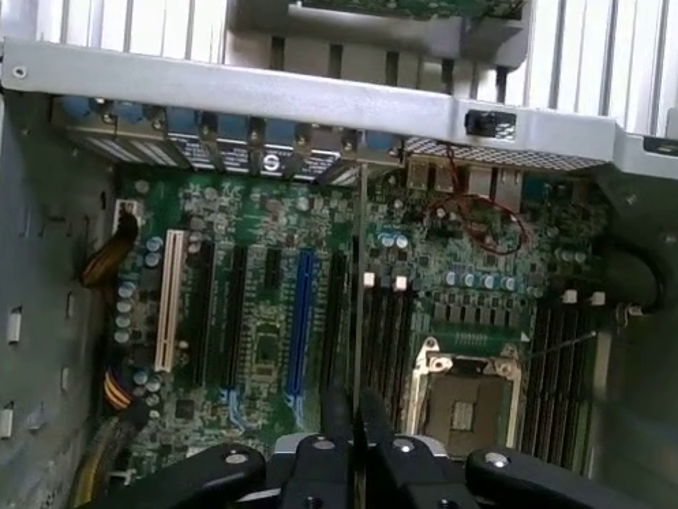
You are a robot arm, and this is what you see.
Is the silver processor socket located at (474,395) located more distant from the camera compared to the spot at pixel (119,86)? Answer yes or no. Yes
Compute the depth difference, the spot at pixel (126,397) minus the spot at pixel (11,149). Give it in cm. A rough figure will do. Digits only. 10
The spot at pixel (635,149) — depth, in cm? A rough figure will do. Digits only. 23
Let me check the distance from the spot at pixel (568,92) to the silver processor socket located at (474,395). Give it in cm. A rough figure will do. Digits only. 23
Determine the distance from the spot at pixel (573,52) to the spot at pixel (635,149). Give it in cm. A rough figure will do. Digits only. 20
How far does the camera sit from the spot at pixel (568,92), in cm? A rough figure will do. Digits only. 40
